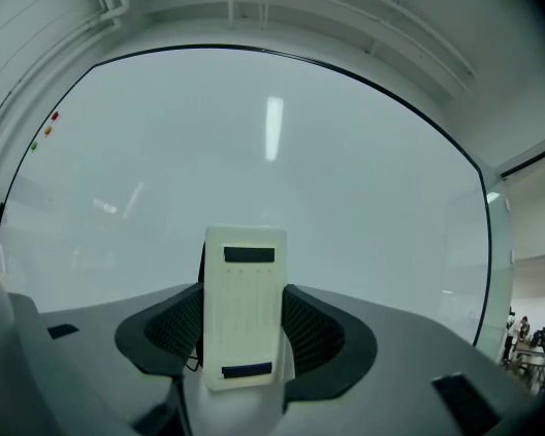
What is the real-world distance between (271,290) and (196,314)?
0.167 feet

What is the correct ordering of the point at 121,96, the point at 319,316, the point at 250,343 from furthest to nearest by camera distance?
the point at 121,96
the point at 250,343
the point at 319,316

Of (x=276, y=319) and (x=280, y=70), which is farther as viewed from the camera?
(x=280, y=70)

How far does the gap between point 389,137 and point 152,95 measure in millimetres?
346

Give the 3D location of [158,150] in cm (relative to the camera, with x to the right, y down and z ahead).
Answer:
(-12.2, -7.3, 13.2)

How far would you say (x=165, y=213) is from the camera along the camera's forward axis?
0.13m

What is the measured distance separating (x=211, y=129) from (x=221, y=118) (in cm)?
2.0

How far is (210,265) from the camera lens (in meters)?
0.09

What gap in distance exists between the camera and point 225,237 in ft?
0.31

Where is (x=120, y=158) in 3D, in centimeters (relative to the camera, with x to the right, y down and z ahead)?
(-17.8, -6.9, 12.4)

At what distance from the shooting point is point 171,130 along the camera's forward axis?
0.14m

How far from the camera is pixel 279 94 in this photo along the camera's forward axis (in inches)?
6.51

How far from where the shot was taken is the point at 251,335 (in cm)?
8.8

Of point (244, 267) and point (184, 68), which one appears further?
point (184, 68)

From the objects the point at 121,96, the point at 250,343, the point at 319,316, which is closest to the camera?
the point at 319,316

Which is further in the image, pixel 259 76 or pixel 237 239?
pixel 259 76

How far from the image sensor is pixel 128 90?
0.489ft

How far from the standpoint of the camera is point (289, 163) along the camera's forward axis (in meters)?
0.15

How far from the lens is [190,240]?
12.1 cm

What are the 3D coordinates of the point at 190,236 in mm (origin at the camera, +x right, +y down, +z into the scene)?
(-71, 17, 125)

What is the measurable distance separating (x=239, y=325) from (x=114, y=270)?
5.17 inches

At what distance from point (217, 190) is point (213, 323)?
0.342 feet

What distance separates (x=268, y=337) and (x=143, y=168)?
18.9 centimetres
